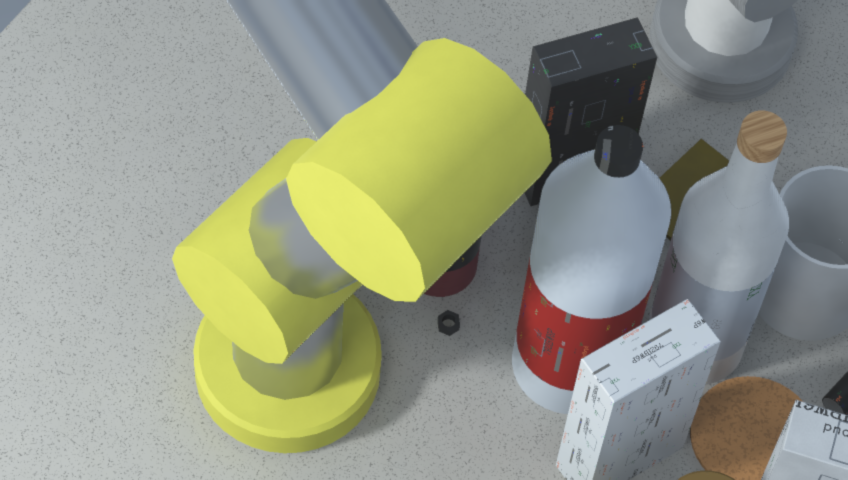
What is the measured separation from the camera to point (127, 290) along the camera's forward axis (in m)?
1.749

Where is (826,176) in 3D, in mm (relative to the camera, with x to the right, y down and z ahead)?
(300, -47, 1707)

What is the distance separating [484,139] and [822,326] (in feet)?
1.732

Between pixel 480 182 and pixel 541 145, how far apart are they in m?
0.050

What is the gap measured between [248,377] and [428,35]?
0.366 metres

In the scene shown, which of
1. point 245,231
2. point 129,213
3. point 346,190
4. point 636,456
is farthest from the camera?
point 129,213

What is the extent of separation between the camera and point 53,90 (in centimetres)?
183.5

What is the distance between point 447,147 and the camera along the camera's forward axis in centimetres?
128.8

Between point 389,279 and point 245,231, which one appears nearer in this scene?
point 389,279

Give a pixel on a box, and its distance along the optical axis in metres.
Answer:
(588, 88), 1.674 metres

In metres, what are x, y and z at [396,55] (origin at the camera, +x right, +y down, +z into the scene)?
(-0.016, -0.108, 1.339)

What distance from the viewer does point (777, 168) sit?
1.831m

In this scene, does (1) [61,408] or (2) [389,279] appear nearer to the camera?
(2) [389,279]

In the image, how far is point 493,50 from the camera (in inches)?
73.79

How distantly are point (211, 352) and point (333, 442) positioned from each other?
0.368 feet

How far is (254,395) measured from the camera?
5.485 feet

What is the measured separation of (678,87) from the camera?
1.865 m

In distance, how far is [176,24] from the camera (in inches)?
73.69
